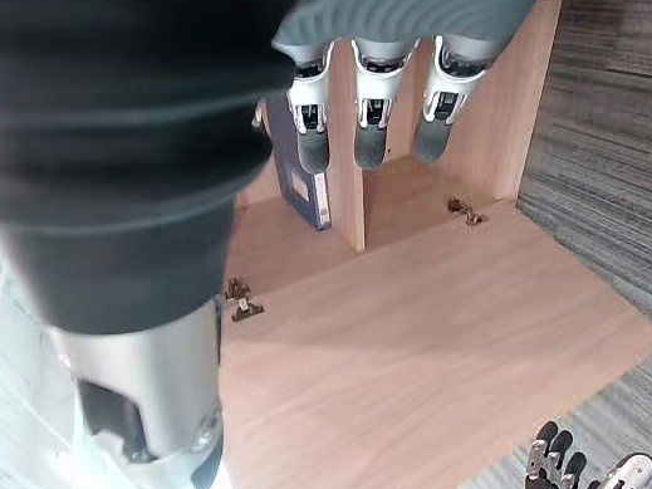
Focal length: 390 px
The camera's distance to the point at column 491, row 133 comes out to 87.2 cm.
The depth at the point at column 553, row 360 is 66.9 cm.
The distance between the lens and the point at column 591, row 164 is 79.2 cm.
